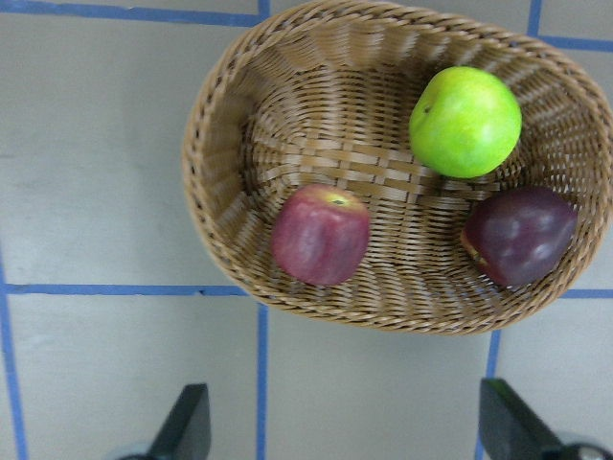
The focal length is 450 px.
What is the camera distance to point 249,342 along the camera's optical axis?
0.439 metres

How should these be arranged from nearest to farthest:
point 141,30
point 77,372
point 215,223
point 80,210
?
point 215,223
point 141,30
point 80,210
point 77,372

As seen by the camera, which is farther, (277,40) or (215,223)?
(215,223)

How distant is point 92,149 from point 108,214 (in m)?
0.057

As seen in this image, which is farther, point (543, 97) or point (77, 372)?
point (77, 372)

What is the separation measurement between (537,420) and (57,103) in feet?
1.322

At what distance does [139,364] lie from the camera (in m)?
0.433

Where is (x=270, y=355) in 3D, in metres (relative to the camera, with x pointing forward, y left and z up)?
(0.444, 0.038, -0.124)

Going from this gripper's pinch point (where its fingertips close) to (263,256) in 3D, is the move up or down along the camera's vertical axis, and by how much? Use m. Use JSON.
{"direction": "up", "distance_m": 0.035}

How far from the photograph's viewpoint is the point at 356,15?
319 mm

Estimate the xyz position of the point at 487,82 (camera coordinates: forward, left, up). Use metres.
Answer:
(0.332, -0.133, 0.110)

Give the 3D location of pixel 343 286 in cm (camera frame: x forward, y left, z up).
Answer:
(39.4, -3.1, -4.9)

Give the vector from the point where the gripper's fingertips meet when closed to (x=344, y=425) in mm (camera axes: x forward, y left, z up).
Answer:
(311, -26, -148)

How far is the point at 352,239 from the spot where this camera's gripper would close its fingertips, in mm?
189

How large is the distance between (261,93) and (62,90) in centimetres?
16.5

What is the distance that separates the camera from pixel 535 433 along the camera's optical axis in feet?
0.364

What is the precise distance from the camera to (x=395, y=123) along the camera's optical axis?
0.400 meters

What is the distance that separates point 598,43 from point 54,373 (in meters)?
0.601

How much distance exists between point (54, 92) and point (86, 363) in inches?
9.85

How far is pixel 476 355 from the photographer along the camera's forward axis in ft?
1.531

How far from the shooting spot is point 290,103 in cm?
38.6

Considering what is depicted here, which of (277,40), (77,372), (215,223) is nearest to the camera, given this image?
(277,40)

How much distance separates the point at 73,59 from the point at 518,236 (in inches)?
15.42

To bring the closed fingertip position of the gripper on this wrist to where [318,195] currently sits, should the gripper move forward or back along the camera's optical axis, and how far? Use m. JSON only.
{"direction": "forward", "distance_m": 0.188}

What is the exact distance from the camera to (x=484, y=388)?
0.141 metres

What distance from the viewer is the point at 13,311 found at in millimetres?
410

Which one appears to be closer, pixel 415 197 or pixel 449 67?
pixel 449 67
